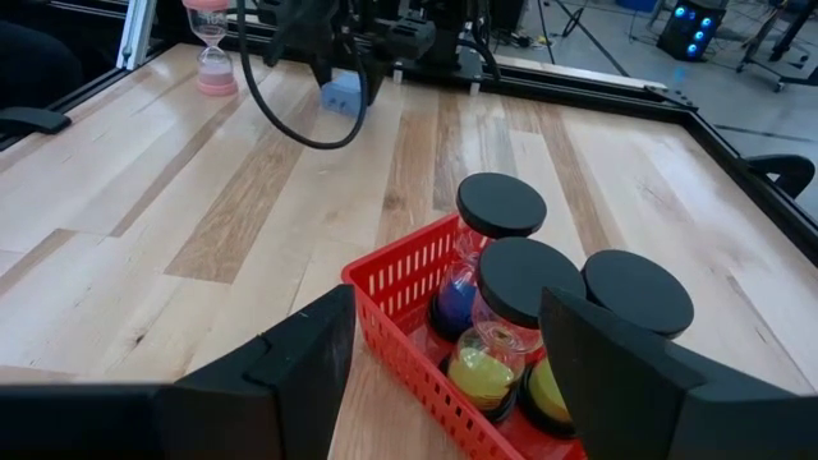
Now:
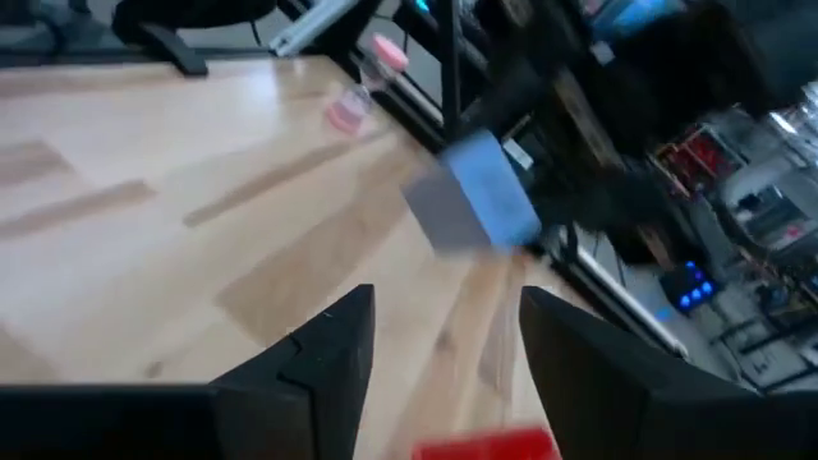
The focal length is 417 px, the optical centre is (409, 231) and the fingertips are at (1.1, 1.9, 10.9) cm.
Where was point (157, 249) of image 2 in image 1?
[99, 265]
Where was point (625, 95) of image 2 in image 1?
out of view
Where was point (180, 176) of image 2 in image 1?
[91, 208]
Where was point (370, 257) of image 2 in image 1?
[292, 176]
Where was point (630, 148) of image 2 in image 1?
out of view
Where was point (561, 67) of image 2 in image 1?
out of view
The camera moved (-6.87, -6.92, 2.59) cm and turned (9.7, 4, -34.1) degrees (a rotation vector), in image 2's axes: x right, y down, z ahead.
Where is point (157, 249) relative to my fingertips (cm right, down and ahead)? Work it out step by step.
Match in image 1: (99, 265)
Lens distortion: small
Without the rotation = (99, 265) rotated by (-9.7, -4, 34.1) degrees = (72, 138)
Parallax in y = 138 − 249 = -111 px
Pixels from centre = 138 − 231 = -93 px
Depth = (focal length × move down − pixels from centre × move ahead) ÷ parallax = (417 × (-6.92) − (-93) × 2.59) ÷ (-111) = (-2885.64 − (-240.87)) ÷ (-111) = -2644.77 ÷ (-111) = 23.8 cm
Right of the camera = (x − centre x) × depth ÷ focal length = (157 − 409) × 23.8 ÷ 417 = -14.4 cm
Down from the camera = (y − centre y) × depth ÷ focal length = (249 − 231) × 23.8 ÷ 417 = 1.0 cm
Offset = (right, down, depth) − fingertips = (-14.4, 1.0, 23.8) − (1.1, 1.9, 10.9) = (-15.5, -0.9, 12.9) cm
Would closing now pinch that exact spot? no
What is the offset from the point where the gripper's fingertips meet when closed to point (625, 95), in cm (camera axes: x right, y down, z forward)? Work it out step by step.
Match in image 1: out of view, so can't triangulate
Estimated depth ≈ 19.8 cm
Right of the camera ≈ 10.4 cm
Down from the camera ≈ -6.5 cm
Offset = (right, down, depth) − fingertips = (10.4, -6.5, 19.8) − (1.1, 1.9, 10.9) = (9.3, -8.4, 8.9) cm
Would closing now pinch that exact spot? no
